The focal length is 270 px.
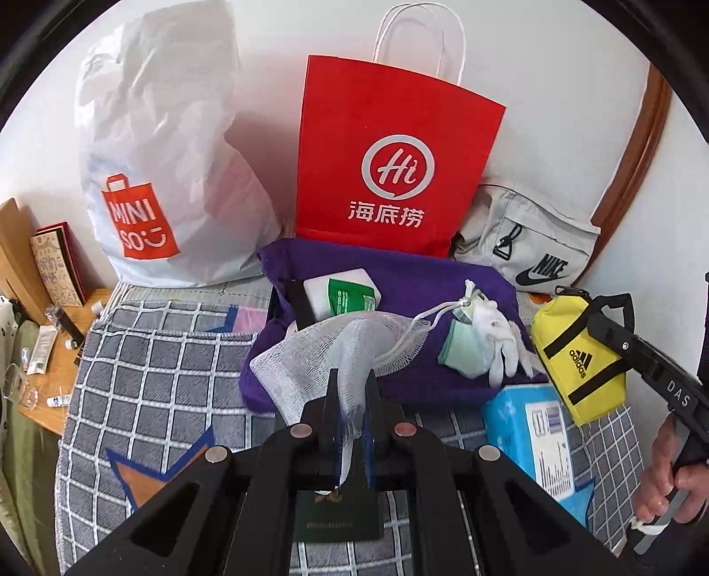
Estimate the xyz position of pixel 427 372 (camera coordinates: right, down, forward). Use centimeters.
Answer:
(8.8, 7.3, 29.5)

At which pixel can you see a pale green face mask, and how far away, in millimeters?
[465,354], 304 millimeters

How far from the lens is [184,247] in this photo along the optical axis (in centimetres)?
23.3

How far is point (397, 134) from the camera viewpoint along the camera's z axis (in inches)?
9.61

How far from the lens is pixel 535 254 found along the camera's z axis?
14.36 inches

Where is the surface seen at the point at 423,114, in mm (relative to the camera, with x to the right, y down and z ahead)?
(77, -203, 227)

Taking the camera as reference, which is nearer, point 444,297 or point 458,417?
point 458,417

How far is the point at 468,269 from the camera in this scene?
0.385m

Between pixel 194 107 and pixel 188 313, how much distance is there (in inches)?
9.00

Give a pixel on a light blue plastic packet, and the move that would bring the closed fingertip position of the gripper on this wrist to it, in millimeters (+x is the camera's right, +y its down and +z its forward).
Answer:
(527, 425), offset (174, 81, 78)

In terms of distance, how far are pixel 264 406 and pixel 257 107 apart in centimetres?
37.5

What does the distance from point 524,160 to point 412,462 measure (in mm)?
543

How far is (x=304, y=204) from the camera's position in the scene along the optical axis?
1.035 ft

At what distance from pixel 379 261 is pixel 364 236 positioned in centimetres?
3.8

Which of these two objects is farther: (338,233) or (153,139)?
(338,233)

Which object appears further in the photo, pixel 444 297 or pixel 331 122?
pixel 444 297

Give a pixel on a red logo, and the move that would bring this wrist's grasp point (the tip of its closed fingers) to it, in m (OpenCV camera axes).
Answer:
(143, 226), offset (-0.199, -0.114, 0.068)

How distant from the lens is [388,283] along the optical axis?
36.8 cm

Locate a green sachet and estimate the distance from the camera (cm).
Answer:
[349,294], 29.8 cm

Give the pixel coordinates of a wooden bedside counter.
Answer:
(48, 390)

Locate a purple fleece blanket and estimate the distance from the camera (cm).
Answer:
[399,275], 37.3 cm

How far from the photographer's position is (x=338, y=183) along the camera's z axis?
0.293 metres

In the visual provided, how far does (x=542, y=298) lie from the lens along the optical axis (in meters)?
0.441
